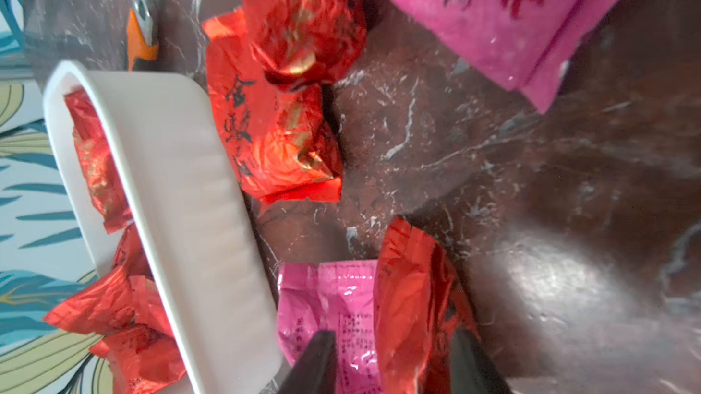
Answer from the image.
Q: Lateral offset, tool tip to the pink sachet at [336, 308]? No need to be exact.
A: left by 0.03 meters
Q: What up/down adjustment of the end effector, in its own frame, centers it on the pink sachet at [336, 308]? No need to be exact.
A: down by 0.04 meters
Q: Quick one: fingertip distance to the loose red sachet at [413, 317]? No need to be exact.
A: 0.02 meters
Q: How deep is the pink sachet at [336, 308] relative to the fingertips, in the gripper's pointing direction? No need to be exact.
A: 0.05 meters
